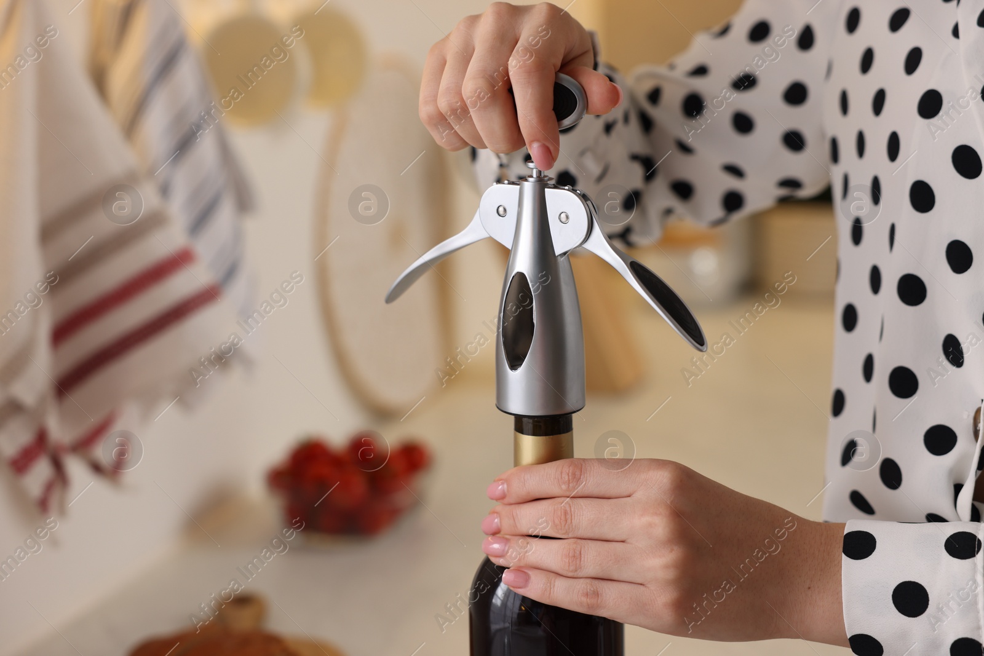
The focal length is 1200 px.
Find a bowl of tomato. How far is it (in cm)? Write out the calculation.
Position in the image: (349, 484)
Opposite edges: (275, 492), (428, 470)
Apparent size = sqrt((428 - 275)**2 + (492 - 470)**2) = 155 px
Physical size ~ 16.9 cm
Distance from the camera = focal length * physical size / apparent size = 1200 * 16.9 / 155 = 130.8 cm
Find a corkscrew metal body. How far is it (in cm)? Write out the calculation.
Position in the image: (548, 284)
Opposite edges: (560, 75), (566, 411)
Apparent size = sqrt((566 - 560)**2 + (411 - 75)**2) = 336 px
Physical size ~ 16.0 cm
Distance from the camera = focal length * physical size / apparent size = 1200 * 16.0 / 336 = 57.1 cm
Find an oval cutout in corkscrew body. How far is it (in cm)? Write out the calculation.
Position in the image: (518, 321)
Opposite edges: (515, 370), (521, 272)
Apparent size = sqrt((521 - 515)**2 + (370 - 272)**2) = 98 px
Physical size ~ 4.7 cm
Distance from the camera = focal length * physical size / apparent size = 1200 * 4.7 / 98 = 57.6 cm
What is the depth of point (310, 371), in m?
1.549
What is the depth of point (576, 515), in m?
0.602
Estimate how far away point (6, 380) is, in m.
0.916
